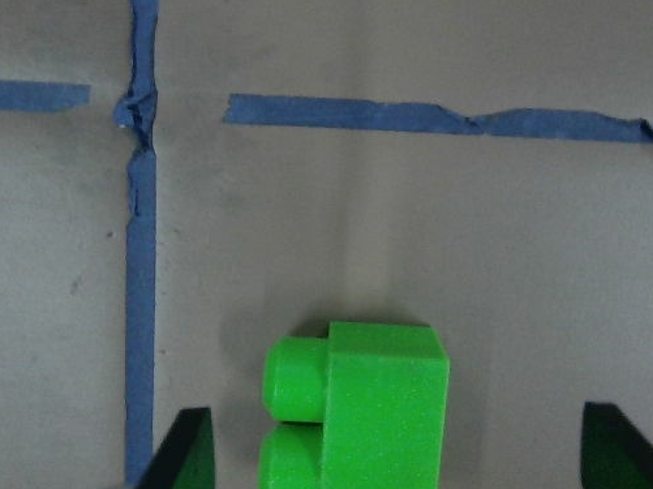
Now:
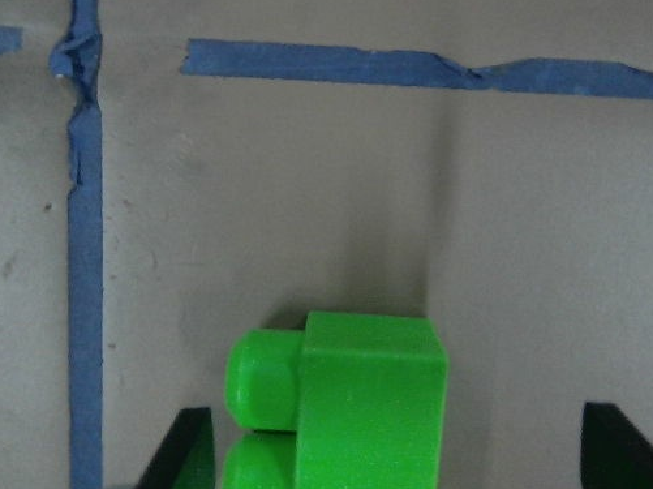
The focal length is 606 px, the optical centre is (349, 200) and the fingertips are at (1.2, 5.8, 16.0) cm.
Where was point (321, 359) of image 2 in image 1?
[342, 362]
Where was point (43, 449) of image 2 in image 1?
[102, 440]
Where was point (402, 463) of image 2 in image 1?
[410, 450]
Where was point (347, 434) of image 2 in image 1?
[365, 425]
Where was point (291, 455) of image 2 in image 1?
[318, 443]
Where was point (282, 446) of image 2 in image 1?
[310, 435]
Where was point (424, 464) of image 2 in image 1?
[429, 451]
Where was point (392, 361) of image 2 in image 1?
[402, 364]
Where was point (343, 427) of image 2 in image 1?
[361, 419]
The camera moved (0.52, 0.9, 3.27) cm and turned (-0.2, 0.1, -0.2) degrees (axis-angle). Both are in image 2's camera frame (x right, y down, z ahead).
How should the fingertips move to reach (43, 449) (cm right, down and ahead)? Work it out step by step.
Same point in image 1: (102, 440)
Lens distortion: small
Without the rotation = (102, 440) rotated by (0.2, -0.1, 0.2) degrees = (100, 437)
Shift in x = 100 − 43 = 57 px
Pixels from centre = 100 − 349 = -249 px
Depth = (focal length × move right − pixels from centre × move ahead) ÷ shift = (606 × 0.52 − (-249) × 3.27) ÷ 57 = (315.12 − (-814.23)) ÷ 57 = 1129.35 ÷ 57 = 19.8 cm
Right of the camera = (x − centre x) × depth ÷ focal length = (43 − 349) × 19.8 ÷ 606 = -10.0 cm
Down from the camera = (y − centre y) × depth ÷ focal length = (449 − 200) × 19.8 ÷ 606 = 8.1 cm
From the fingertips = (right, down, depth) − fingertips = (-10.0, 8.1, 19.8) − (1.2, 5.8, 16.0) = (-11.2, 2.3, 3.8) cm
Would the fingertips close on that exact spot? no
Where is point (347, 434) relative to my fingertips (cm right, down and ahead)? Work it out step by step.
Same point in image 1: (365, 425)
Lens distortion: small, but there's too little parallax to triangulate reliably
Depth by eye ≈ 15.5 cm
Right of the camera = (x − centre x) × depth ÷ focal length = (347 − 349) × 15.5 ÷ 606 = -0.1 cm
Down from the camera = (y − centre y) × depth ÷ focal length = (434 − 200) × 15.5 ÷ 606 = 6.0 cm
From the fingertips = (right, down, depth) − fingertips = (-0.1, 6.0, 15.5) − (1.2, 5.8, 16.0) = (-1.3, 0.2, -0.5) cm
Would the fingertips close on that exact spot? yes
